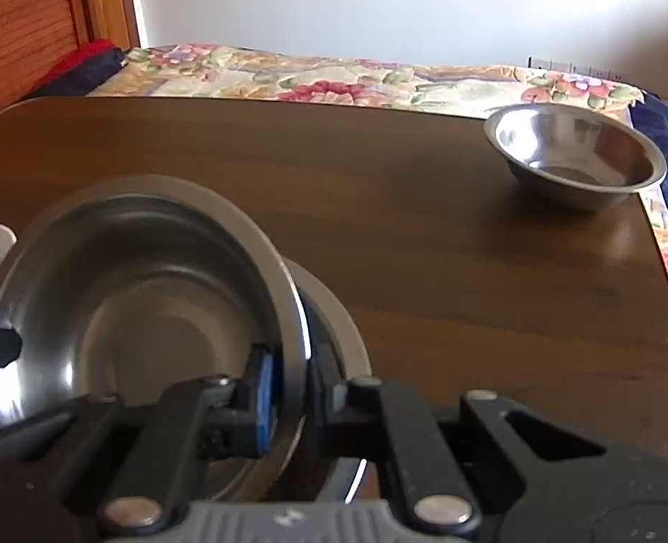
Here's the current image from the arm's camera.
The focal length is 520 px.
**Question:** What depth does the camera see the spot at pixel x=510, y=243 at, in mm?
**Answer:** 307 mm

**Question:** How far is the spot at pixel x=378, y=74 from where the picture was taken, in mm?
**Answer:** 1284 mm

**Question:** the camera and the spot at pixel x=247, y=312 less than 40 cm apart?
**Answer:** yes

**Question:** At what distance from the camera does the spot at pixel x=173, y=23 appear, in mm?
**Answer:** 2163 mm

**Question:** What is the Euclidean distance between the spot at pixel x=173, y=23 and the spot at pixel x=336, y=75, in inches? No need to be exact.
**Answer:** 51 in

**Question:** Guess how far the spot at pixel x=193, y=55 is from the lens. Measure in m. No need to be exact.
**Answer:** 1.38 m

